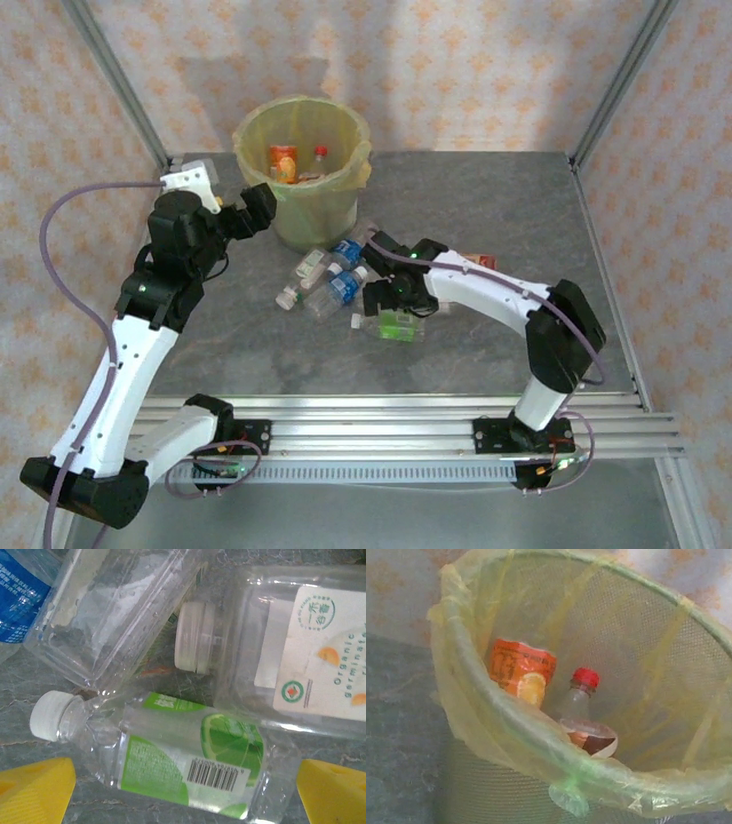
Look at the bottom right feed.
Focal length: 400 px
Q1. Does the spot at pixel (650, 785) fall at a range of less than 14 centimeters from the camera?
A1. No.

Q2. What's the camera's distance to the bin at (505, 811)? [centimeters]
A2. Roughly 29.5 centimeters.

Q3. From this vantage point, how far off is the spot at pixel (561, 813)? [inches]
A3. The depth is 10.5 inches.

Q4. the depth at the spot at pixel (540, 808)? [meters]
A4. Close to 0.271 meters.

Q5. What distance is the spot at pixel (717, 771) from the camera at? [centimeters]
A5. Approximately 23.4 centimeters.

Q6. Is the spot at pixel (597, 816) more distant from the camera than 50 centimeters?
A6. No.

